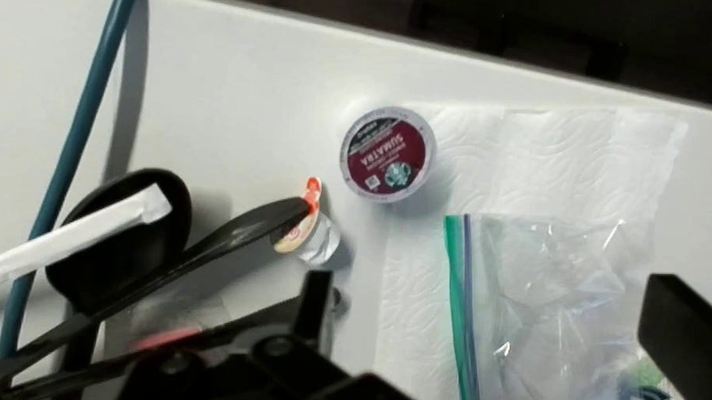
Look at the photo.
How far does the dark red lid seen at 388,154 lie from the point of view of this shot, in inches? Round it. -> I'd estimate 12 inches.
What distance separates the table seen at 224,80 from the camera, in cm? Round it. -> Looks like 30 centimetres.
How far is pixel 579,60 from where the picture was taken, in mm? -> Maybe 1233 millimetres.
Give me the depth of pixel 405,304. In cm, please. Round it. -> It's roughly 38 centimetres from the lens.
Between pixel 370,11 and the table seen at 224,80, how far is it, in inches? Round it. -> They're about 35 inches apart.
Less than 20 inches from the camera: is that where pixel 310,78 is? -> Yes.
